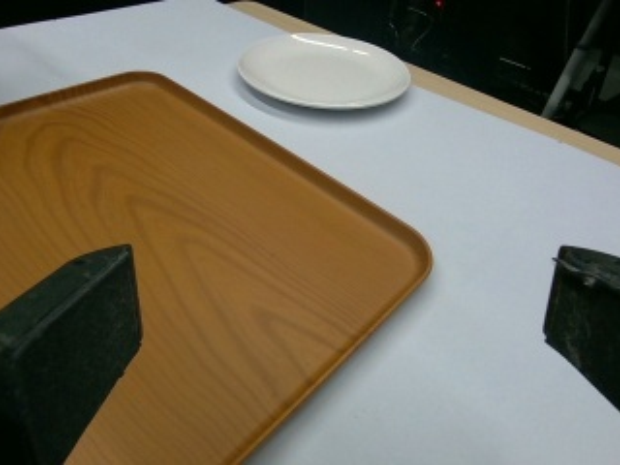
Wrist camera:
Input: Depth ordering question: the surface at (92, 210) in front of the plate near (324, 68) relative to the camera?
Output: Yes.
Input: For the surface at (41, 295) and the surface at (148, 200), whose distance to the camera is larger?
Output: The surface at (148, 200).
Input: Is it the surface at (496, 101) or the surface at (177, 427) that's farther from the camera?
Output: The surface at (496, 101).
